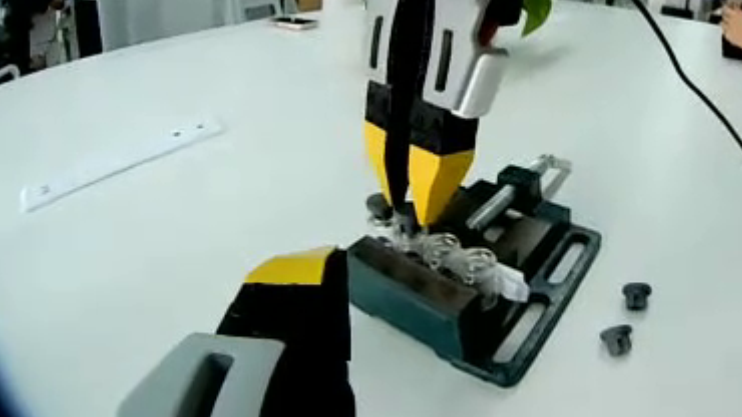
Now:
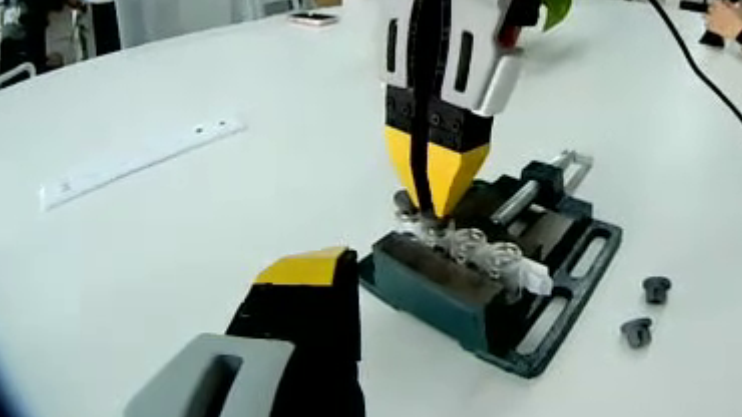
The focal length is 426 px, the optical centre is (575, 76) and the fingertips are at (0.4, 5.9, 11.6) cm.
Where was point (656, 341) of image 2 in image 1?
[637, 349]
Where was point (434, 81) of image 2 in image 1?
[416, 82]
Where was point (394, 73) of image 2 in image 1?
[375, 69]
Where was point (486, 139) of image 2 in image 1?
[470, 144]
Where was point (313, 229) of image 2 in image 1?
[291, 232]
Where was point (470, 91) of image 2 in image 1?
[449, 90]
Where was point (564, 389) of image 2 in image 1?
[544, 397]
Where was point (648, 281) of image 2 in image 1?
[628, 287]
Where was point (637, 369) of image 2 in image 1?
[618, 377]
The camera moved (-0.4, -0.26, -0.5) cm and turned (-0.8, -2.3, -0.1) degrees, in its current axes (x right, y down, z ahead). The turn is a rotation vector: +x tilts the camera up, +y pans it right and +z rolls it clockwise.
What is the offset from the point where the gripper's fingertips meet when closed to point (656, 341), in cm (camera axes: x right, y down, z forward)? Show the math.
Same point in image 1: (637, 349)
Lens distortion: too large to triangulate
Depth ≈ 22.0 cm
Right of the camera ≈ 5.0 cm
Down from the camera ≈ 16.3 cm
Offset = (right, down, depth) - fingertips = (5.0, 16.3, 22.0) - (0.4, 5.9, 11.6) = (4.6, 10.4, 10.4) cm
Is that point where the fingertips would close? no
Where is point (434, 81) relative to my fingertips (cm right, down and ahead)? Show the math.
Same point in image 1: (416, 82)
Lens distortion: small
Without the rotation = (416, 82) rotated by (0.8, 2.3, 0.1) degrees = (435, 76)
Shift in y = 76 - 81 = -5 px, too small to triangulate
Depth ≈ 20.4 cm
Right of the camera ≈ -7.1 cm
Down from the camera ≈ 0.2 cm
Offset = (right, down, depth) - fingertips = (-7.1, 0.2, 20.4) - (0.4, 5.9, 11.6) = (-7.5, -5.7, 8.8) cm
Is that point where the fingertips would close? no
